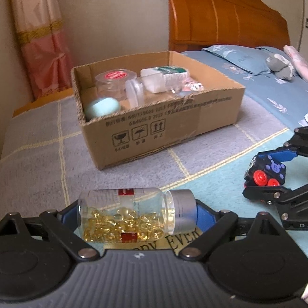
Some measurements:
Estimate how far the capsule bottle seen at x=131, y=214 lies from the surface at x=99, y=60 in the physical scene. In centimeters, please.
117.4 centimeters
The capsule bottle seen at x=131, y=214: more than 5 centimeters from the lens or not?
yes
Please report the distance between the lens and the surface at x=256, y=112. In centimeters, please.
33.9 centimeters
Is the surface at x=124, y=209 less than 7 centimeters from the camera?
no
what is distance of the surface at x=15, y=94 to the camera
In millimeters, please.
487 millimeters
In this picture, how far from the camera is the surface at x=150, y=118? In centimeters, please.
20.1 centimeters
